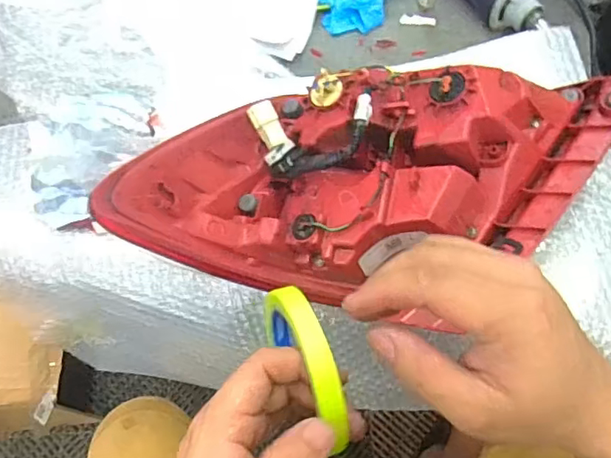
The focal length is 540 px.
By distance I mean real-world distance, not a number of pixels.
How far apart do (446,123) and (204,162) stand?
0.686ft

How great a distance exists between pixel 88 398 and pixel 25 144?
66.8cm

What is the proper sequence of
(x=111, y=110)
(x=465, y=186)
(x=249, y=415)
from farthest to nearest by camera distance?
1. (x=111, y=110)
2. (x=465, y=186)
3. (x=249, y=415)

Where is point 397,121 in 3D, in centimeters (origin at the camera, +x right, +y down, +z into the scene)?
(8.3, -9.6, 48.2)

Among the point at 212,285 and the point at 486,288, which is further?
the point at 212,285

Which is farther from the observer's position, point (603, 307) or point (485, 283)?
point (603, 307)

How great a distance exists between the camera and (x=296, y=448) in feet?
0.85

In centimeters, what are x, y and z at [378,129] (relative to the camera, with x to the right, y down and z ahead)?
(6.8, -9.1, 49.8)

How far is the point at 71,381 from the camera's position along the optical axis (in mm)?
1103

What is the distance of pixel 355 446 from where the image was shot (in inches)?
40.47

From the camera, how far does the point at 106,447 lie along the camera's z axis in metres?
0.61

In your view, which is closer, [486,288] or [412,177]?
[486,288]

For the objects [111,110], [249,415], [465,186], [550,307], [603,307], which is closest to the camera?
[550,307]

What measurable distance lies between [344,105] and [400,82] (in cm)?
5.5

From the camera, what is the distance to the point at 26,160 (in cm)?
61.2

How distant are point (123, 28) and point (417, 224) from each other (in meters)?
0.44

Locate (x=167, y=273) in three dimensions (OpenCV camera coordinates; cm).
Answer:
(-13.6, 4.4, 54.9)

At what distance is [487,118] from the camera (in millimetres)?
457

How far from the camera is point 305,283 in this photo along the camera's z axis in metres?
0.48

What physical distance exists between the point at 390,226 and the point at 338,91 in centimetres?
14.1

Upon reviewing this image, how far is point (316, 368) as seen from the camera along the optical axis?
27.3 centimetres

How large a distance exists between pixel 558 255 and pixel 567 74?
0.20m

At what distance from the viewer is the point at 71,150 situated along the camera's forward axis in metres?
0.60
